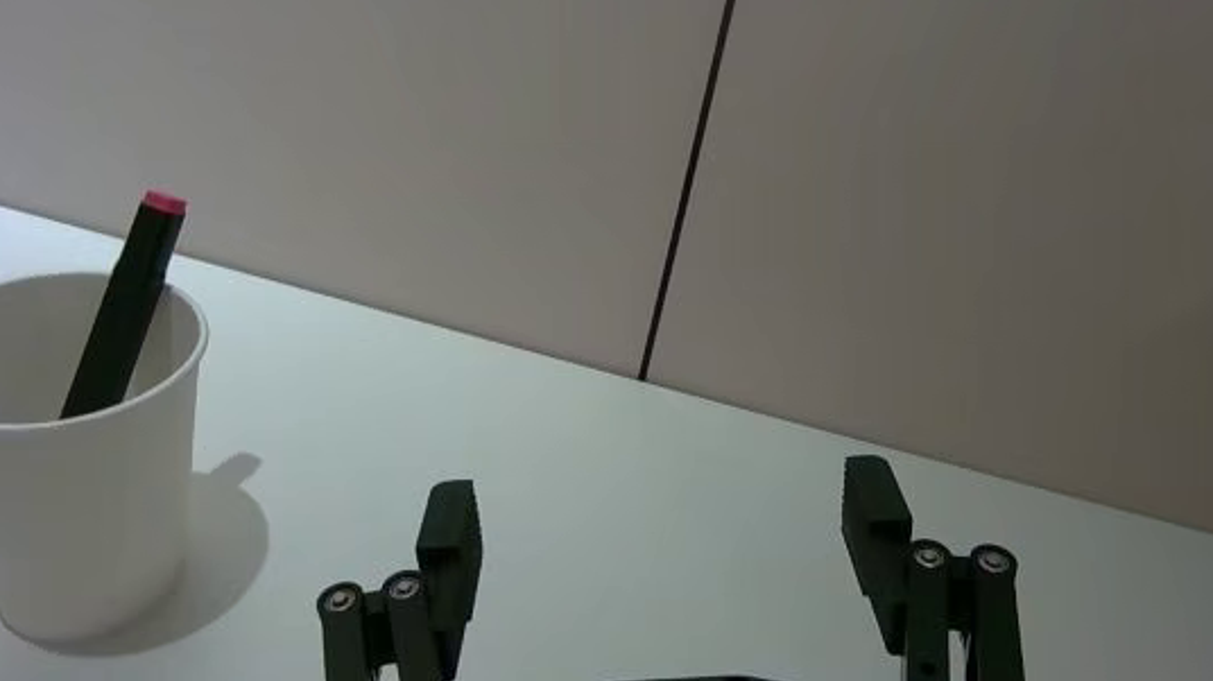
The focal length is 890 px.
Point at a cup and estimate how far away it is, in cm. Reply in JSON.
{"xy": [57, 458], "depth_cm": 27.4}
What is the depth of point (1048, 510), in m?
0.494
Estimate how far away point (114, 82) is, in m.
0.505
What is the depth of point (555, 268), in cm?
50.1
